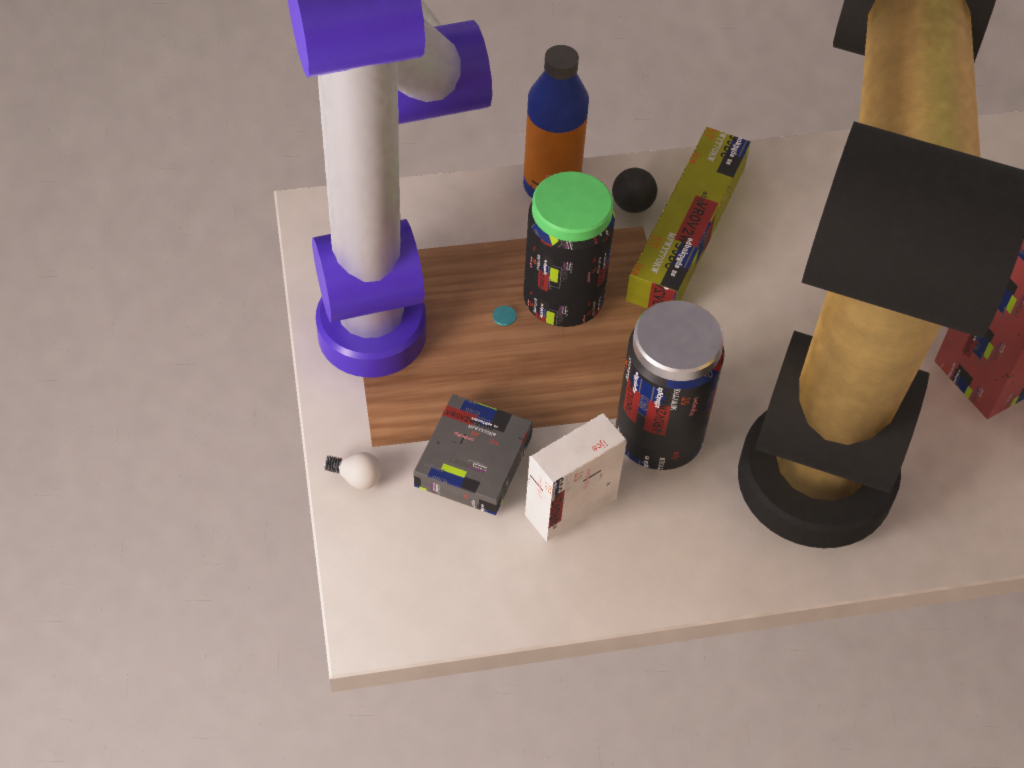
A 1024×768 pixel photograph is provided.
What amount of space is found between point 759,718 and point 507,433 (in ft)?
2.500

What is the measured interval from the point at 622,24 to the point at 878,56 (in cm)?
155.0

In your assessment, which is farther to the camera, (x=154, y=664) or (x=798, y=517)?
(x=154, y=664)

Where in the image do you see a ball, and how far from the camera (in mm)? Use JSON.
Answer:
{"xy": [634, 190], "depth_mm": 1457}

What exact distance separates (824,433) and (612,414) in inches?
9.01

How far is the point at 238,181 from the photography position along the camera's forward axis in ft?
7.775

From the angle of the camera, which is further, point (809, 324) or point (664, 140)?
point (664, 140)

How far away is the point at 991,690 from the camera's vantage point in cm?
194.0

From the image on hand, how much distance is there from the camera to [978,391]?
136.3 cm

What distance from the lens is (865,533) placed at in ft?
4.216

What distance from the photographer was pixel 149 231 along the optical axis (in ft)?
7.576

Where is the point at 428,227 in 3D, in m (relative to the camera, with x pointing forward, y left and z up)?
(1.473, 0.079, 0.147)

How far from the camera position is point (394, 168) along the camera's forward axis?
1.187m

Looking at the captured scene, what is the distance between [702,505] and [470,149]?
4.018 feet

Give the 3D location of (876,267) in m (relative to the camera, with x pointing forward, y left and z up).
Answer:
(0.889, -0.207, 0.066)

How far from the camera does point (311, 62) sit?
1.038 metres

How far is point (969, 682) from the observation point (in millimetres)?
1945

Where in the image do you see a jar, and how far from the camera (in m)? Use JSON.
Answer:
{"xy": [568, 248], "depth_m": 1.314}

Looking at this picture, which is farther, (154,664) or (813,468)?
(154,664)
